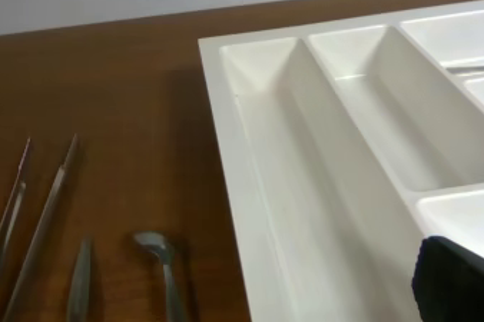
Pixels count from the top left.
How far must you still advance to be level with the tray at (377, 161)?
162 mm.
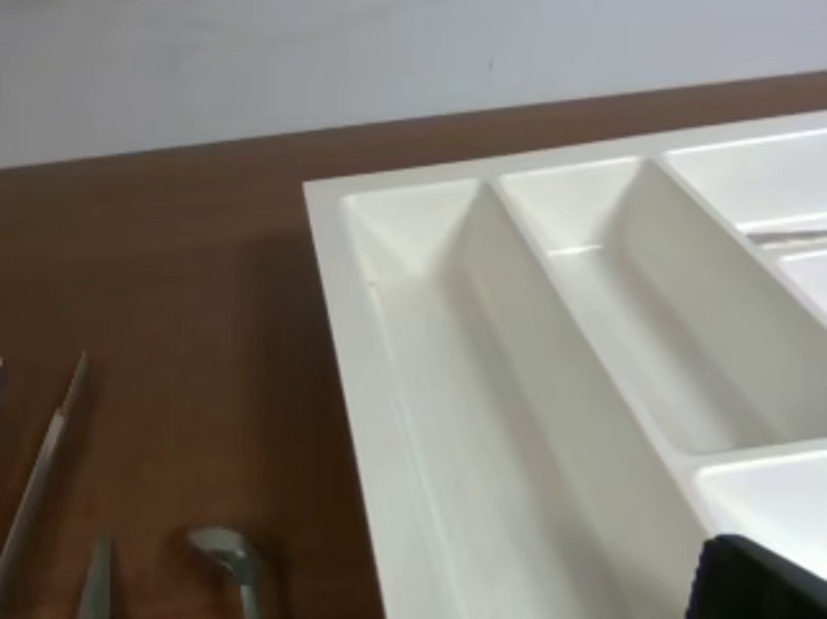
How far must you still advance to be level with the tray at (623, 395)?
163 mm.
